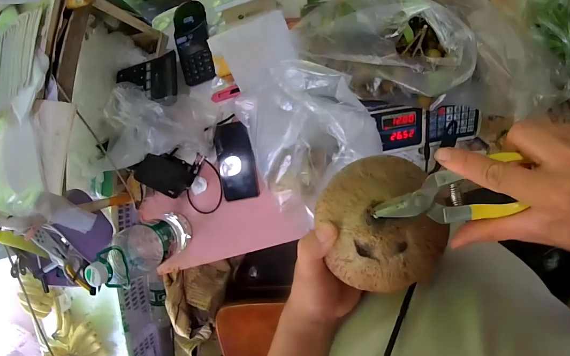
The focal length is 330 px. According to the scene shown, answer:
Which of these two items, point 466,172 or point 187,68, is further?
point 187,68

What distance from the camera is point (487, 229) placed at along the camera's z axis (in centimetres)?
21.3

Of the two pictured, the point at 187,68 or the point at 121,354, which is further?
the point at 121,354

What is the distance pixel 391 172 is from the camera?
0.877 feet

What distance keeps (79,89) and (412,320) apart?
0.738 metres

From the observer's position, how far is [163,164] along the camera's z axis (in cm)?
60.8

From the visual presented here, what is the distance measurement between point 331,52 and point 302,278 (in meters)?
0.294

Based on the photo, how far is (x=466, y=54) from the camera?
0.287 meters

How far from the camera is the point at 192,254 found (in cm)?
71.3

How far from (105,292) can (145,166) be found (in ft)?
2.299

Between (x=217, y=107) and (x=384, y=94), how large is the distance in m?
0.355

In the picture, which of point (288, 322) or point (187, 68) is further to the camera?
point (187, 68)

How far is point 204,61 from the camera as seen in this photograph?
676mm

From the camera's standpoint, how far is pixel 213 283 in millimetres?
1153

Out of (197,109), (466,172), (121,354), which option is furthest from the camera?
(121,354)

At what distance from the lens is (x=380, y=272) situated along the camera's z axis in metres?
0.254

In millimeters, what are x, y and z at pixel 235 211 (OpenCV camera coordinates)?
(-106, 70, 699)

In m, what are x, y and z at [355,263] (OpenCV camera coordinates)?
(0.057, 0.070, 0.258)

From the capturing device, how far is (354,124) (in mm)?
385

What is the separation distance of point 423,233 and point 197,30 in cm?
64.6

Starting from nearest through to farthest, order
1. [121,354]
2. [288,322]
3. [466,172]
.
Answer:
[466,172], [288,322], [121,354]

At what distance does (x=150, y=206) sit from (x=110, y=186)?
0.107 metres

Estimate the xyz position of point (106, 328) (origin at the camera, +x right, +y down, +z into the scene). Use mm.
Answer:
(-708, 541, 1030)
